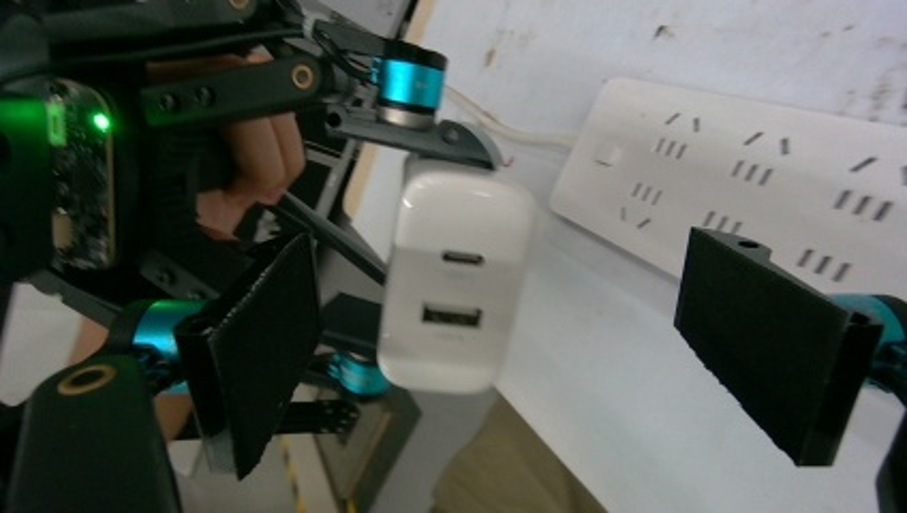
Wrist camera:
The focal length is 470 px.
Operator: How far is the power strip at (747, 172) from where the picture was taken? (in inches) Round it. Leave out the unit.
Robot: 8
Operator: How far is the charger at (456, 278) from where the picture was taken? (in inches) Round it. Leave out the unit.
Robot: 4
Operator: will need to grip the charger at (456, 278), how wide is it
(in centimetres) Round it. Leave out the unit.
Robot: 3
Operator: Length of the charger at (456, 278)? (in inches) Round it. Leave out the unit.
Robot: 2
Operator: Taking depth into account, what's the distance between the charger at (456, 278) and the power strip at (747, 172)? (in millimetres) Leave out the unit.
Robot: 177
